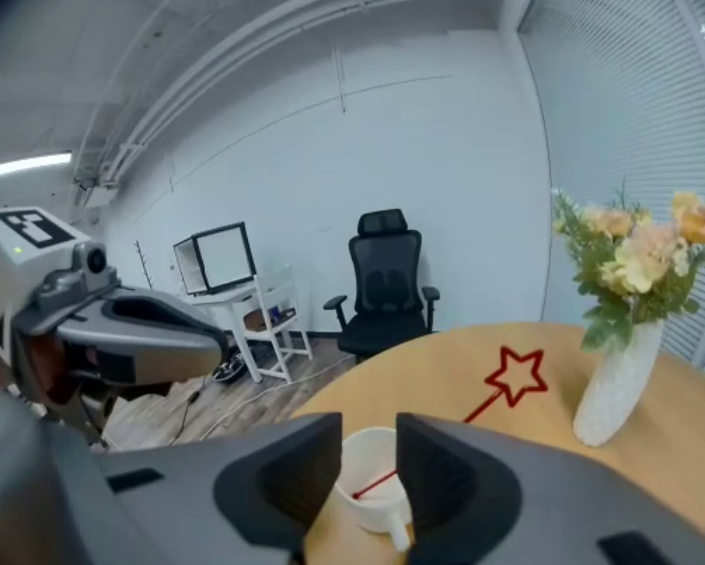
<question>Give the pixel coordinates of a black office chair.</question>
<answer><384, 289></answer>
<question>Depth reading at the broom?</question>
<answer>I don't see a broom.</answer>
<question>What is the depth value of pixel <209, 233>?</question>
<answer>145cm</answer>
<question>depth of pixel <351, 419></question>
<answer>31cm</answer>
